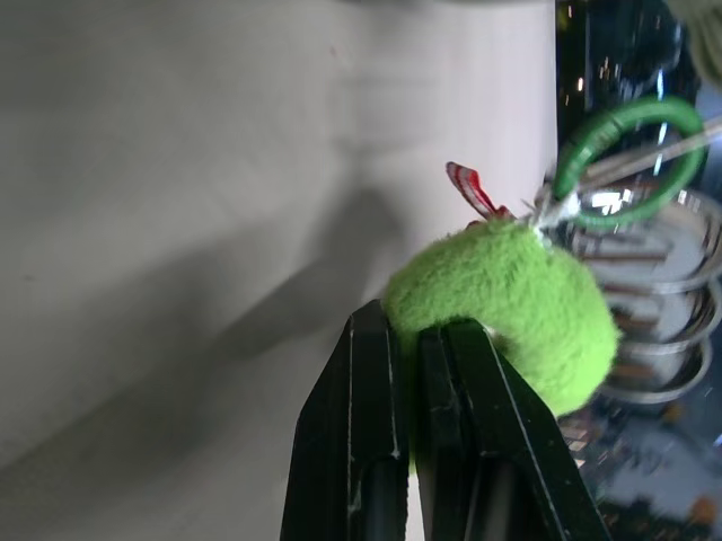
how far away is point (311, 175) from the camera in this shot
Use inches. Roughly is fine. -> 4 inches
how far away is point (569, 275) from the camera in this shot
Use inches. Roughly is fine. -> 3 inches
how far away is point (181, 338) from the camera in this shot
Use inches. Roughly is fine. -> 3 inches
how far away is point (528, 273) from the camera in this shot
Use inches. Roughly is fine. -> 3 inches
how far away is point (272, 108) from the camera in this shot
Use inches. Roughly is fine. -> 4 inches
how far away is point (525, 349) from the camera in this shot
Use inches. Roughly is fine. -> 3 inches
